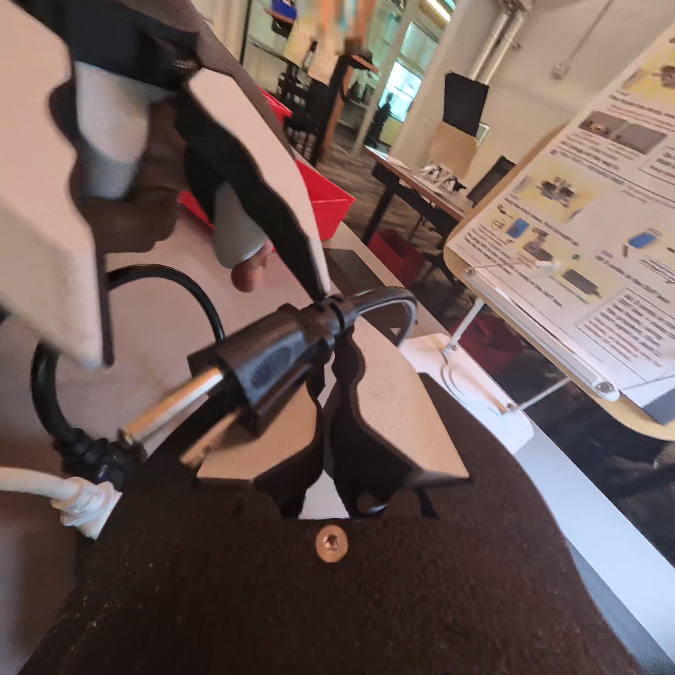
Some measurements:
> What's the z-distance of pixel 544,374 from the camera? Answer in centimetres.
218.8
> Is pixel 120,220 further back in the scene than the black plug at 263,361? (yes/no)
Yes.
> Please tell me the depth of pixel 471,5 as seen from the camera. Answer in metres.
3.567
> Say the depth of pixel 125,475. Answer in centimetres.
19.3
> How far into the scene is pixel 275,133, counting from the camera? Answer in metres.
0.111
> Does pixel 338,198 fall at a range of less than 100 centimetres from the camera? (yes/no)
Yes.
